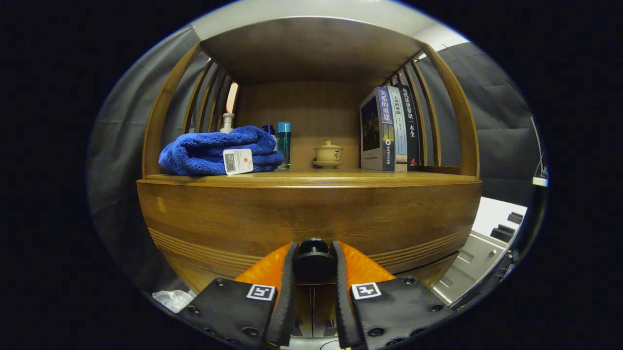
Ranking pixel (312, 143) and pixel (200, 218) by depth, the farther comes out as pixel (312, 143).
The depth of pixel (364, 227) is 144 mm.
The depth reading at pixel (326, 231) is 142 mm.
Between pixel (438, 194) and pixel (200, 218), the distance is 280 mm.
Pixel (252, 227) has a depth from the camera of 138 mm.
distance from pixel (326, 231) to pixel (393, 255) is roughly 96 mm
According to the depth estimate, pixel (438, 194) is 146 mm from the camera.
